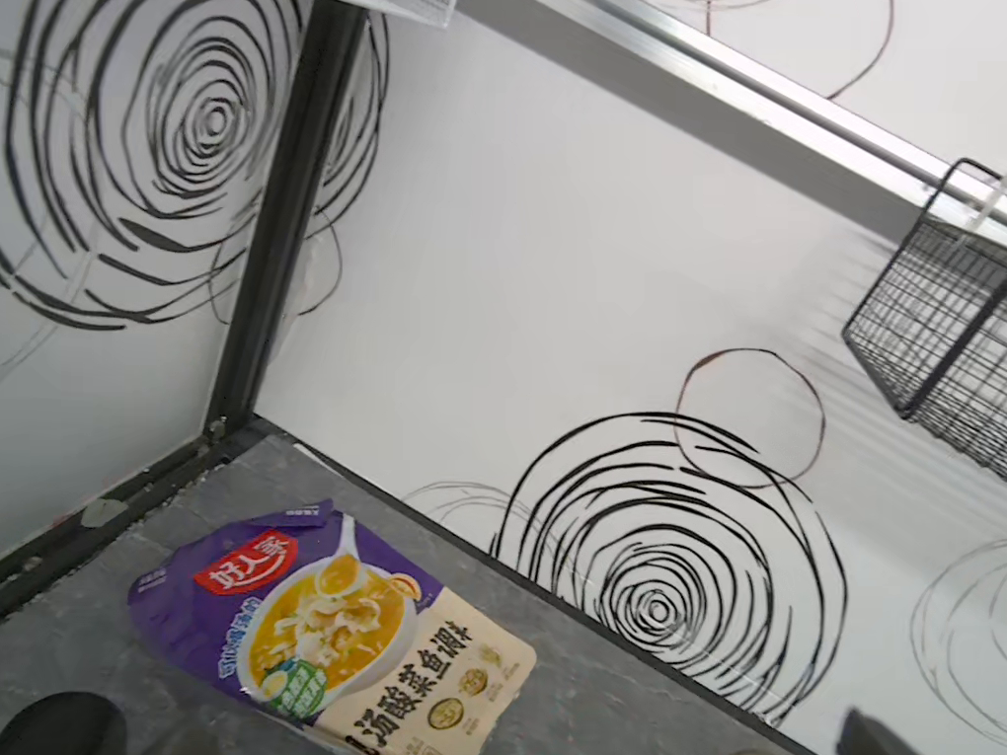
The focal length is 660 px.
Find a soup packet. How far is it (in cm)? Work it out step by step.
Position in the image: (288, 610)
Opposite edges: (188, 545), (493, 726)
Size in pixels = sqrt((493 - 188)^2 + (726 - 545)^2) = 355 px
Real size ≈ 23.2 cm
Depth = focal length * real size / size in pixels = 660 * 23.2 / 355 = 43.1 cm
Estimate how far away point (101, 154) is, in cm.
37.8
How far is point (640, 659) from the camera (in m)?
0.61
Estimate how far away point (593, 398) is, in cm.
58.1
